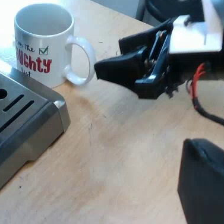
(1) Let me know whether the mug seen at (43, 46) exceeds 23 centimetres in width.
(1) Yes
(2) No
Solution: (2)
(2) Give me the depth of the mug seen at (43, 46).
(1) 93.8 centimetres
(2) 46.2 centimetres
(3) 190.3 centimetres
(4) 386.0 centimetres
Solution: (2)
